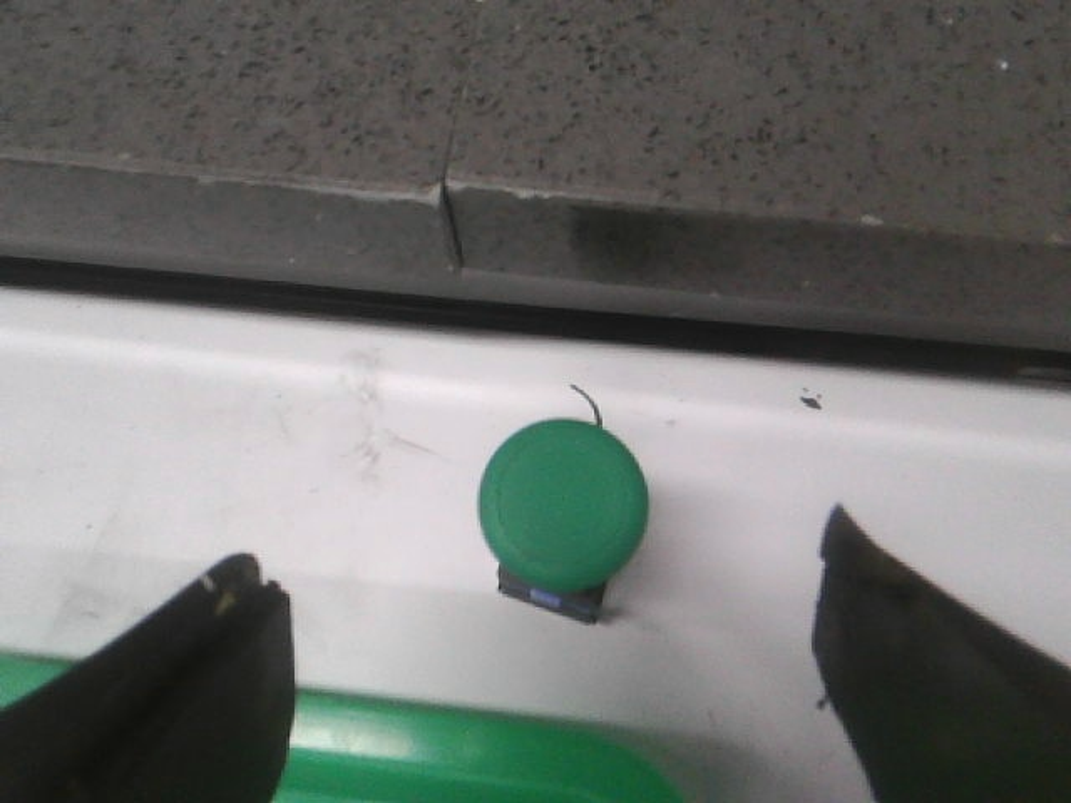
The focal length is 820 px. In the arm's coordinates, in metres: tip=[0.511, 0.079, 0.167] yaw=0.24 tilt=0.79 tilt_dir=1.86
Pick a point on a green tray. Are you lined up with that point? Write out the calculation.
Green tray: at (358, 748)
Where the gripper would land if it went straight down: (573, 686)
Gap right in the picture: about -0.052 m
Gap up in the picture: about -0.015 m
Picture right, in the arm's axes = (cos(yaw), sin(yaw)) = (cos(0.24), sin(0.24)) = (0.971, 0.238)
Picture up, in the arm's axes = (-sin(yaw), cos(yaw)) = (-0.238, 0.971)
Move = gap right * picture right + gap up * picture up = -0.052 * (0.971, 0.238) + (-0.015) * (-0.238, 0.971) = (-0.047, -0.027) m
New position = tip + move = (0.511, 0.079) + (-0.047, -0.027) = (0.464, 0.052) m
Distance to move = sqrt((-0.047)^2 + (-0.027)^2) = 0.054 m
Lined up (within 0.02 m)? 0.054 >= 0.02, so no
